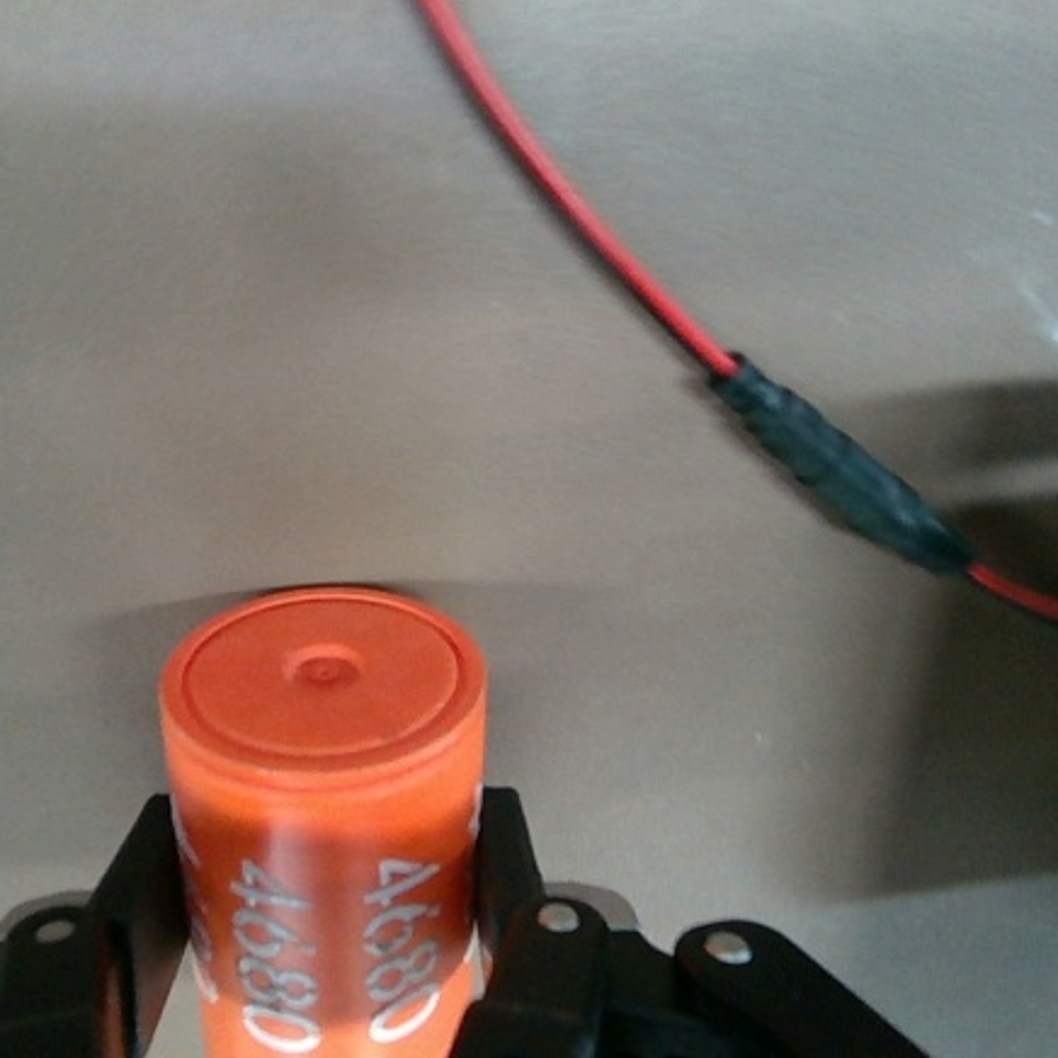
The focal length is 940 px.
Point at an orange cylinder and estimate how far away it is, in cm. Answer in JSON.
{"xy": [323, 712], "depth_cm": 12.7}
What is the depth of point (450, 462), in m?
0.149
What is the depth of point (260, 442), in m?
0.144
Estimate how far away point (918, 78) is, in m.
0.134
